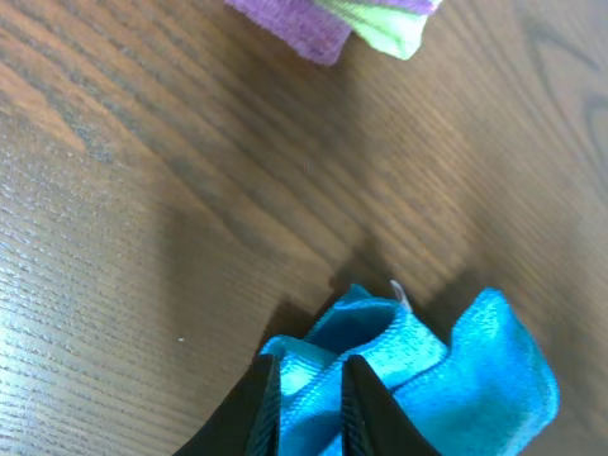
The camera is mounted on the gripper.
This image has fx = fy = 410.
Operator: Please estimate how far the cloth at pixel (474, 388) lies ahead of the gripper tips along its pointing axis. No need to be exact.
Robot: Close to 8 cm.
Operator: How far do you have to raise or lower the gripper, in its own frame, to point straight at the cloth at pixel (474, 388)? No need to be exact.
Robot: Go 9 cm down.
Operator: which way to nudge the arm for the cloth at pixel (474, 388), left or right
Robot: Pretty sure it's right.
